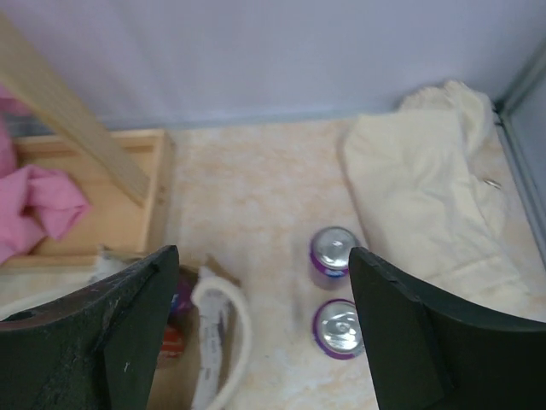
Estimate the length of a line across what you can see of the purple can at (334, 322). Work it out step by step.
Physical size ≈ 6.0 cm
Edges: (330, 301), (342, 358)
Apparent size = √((342 - 330)² + (358 - 301)²) = 58 px
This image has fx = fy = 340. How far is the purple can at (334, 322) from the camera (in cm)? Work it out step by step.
Distance = focal length × physical size / apparent size = 340 × 6.0 / 58 = 35.2 cm
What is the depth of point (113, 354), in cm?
8.6
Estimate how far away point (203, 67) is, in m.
0.552
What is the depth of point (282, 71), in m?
0.562
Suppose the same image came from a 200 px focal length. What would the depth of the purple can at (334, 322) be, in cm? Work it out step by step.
Distance = focal length × physical size / apparent size = 200 × 6.0 / 58 = 20.7 cm
